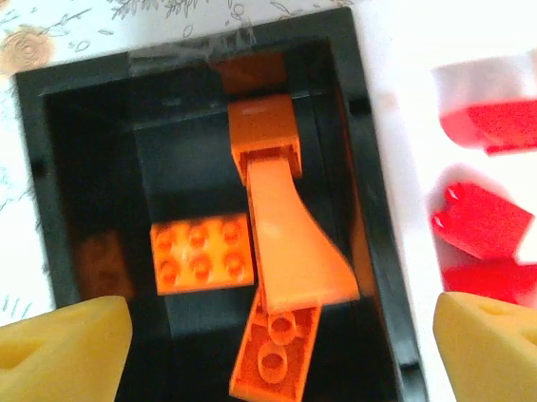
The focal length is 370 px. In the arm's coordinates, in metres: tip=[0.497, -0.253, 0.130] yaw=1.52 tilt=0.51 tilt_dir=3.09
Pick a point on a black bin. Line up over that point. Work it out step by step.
Black bin: at (40, 165)
Spot straight below the gripper: (282, 266)
Error right in the picture ~ -0.082 m
Error up in the picture ~ 0.041 m
Picture right, in the arm's axes = (cos(yaw), sin(yaw)) = (cos(1.52), sin(1.52)) = (0.051, 0.999)
Picture up, in the arm's axes = (-sin(yaw), cos(yaw)) = (-0.999, 0.051)
Move = error right * picture right + error up * picture up = -0.082 * (0.051, 0.999) + 0.041 * (-0.999, 0.051) = (-0.045, -0.080) m
New position = tip + move = (0.497, -0.253) + (-0.045, -0.080) = (0.452, -0.333) m
Length of the move = sqrt((-0.045)**2 + (-0.080)**2) = 0.092 m
Lined up to begin with (within 0.02 m)? 0.092 >= 0.02, so no
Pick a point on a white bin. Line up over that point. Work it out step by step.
White bin: at (396, 89)
Spot straight below the gripper: (282, 266)
Error right in the picture ~ 0.040 m
Error up in the picture ~ 0.064 m
Picture right, in the arm's axes = (cos(yaw), sin(yaw)) = (cos(1.52), sin(1.52)) = (0.051, 0.999)
Picture up, in the arm's axes = (-sin(yaw), cos(yaw)) = (-0.999, 0.051)
Move = error right * picture right + error up * picture up = 0.040 * (0.051, 0.999) + 0.064 * (-0.999, 0.051) = (-0.062, 0.043) m
New position = tip + move = (0.497, -0.253) + (-0.062, 0.043) = (0.435, -0.210) m
Length of the move = sqrt((-0.062)**2 + 0.043**2) = 0.075 m
Lined up to begin with (within 0.02 m)? 0.075 >= 0.02, so no
